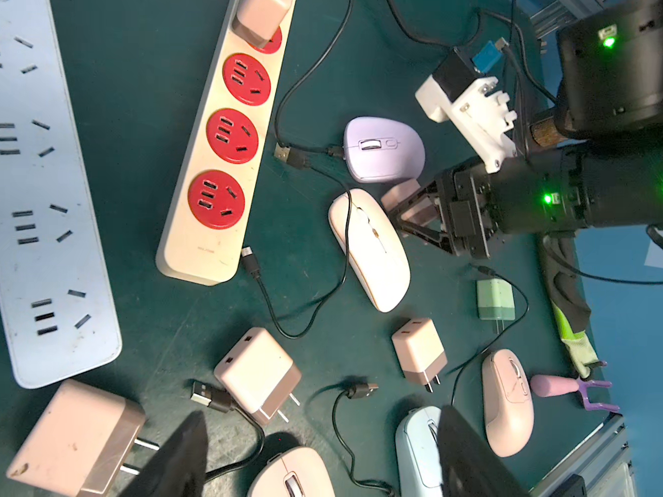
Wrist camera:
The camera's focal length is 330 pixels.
Question: Please find the distance between the white power strip located at x=16, y=132 and the gripper's fingertips. Give it in centimetres.
Answer: 18.9

Question: How should the TCP move vertically in its camera image, up or down, to point straight at the pink adapter located at x=264, y=3?
Answer: up

Question: What forward distance along the gripper's axis separates the fingertips from the pink adapter located at x=264, y=3, in centimetres?
Answer: 18.9

